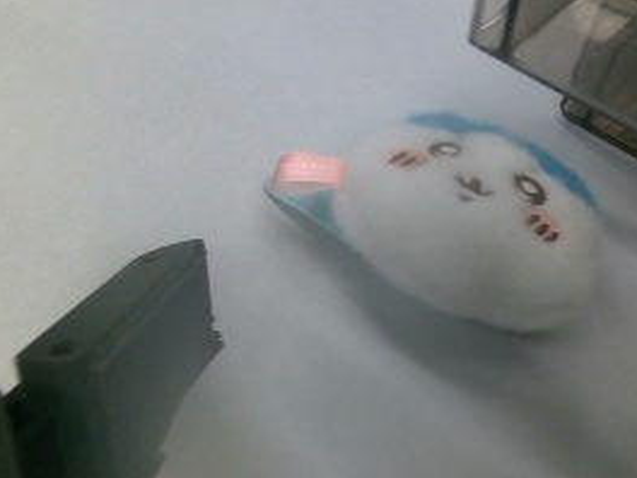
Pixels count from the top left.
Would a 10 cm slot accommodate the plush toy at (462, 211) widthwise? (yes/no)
yes
